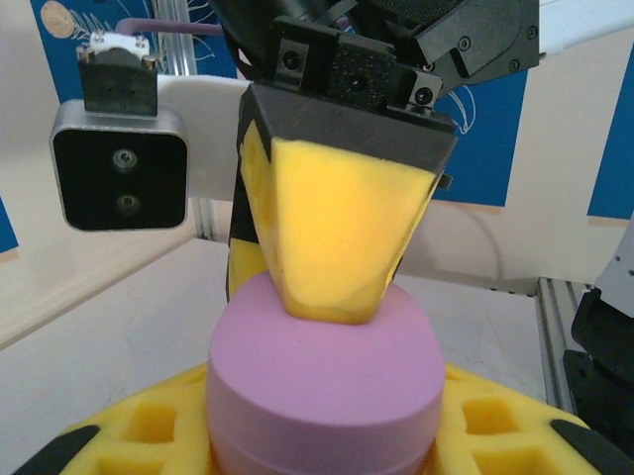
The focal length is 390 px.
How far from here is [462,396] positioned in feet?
0.223

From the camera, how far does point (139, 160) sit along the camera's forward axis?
130mm

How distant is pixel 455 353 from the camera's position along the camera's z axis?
0.521m

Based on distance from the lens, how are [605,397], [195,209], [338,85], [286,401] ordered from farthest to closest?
1. [195,209]
2. [605,397]
3. [338,85]
4. [286,401]

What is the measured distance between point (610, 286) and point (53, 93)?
76.7 centimetres

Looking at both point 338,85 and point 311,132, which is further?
point 338,85

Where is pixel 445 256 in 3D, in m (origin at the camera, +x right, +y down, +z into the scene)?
(0.247, 0.038, 0.754)

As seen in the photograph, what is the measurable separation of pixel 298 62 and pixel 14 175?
0.614 meters

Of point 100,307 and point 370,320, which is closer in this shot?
point 370,320

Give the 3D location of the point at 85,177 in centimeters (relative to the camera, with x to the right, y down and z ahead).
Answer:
(-7.6, -1.9, 12.6)

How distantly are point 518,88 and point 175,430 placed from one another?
0.687 meters

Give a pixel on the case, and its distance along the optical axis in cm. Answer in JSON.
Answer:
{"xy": [327, 366], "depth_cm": 5.9}

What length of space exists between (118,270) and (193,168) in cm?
68.6

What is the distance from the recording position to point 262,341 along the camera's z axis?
0.063 m

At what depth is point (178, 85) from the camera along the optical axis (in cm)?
13.8

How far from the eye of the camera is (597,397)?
1.319 feet

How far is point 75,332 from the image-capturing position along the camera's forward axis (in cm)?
58.4

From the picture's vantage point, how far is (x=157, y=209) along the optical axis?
0.142 metres
